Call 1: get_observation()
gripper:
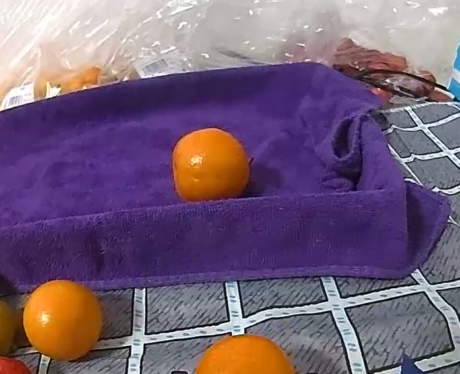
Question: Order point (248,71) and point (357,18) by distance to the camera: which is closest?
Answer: Point (248,71).

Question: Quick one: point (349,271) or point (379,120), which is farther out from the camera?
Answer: Point (379,120).

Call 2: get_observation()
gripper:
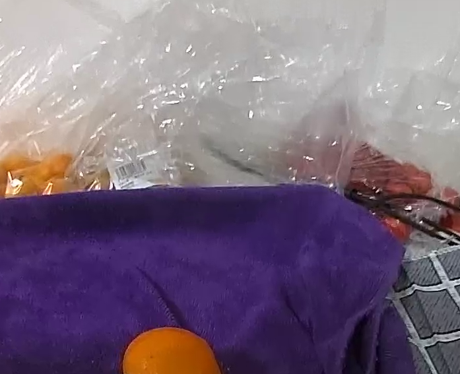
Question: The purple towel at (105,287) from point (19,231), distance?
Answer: ~96 mm.

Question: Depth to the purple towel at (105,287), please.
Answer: ~229 mm.

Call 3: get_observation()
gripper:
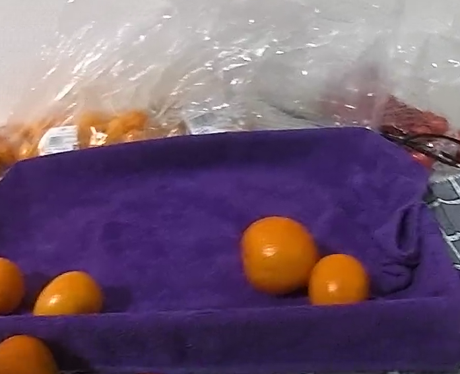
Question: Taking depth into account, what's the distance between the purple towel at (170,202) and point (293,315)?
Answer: ~171 mm.

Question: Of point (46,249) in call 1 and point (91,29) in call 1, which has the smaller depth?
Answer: Point (46,249) in call 1.

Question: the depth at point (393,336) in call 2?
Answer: ~149 mm.

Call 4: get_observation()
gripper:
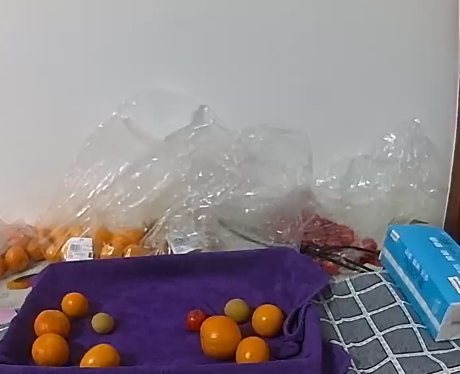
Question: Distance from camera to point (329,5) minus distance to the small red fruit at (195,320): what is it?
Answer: ~168 mm.

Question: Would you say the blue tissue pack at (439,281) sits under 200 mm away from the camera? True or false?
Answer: False.

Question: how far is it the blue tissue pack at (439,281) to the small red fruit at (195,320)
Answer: ~259 mm.

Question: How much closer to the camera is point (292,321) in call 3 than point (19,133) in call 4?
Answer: 438 mm.

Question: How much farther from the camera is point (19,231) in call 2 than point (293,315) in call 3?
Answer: 102 mm.

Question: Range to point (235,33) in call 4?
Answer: ~587 mm.

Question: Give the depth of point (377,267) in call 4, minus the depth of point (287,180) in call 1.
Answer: 273 mm.

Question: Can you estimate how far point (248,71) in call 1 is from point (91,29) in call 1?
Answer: ~186 mm.

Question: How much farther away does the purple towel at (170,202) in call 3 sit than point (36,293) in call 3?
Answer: ~78 mm.

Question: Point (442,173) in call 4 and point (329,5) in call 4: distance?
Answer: ~355 mm.

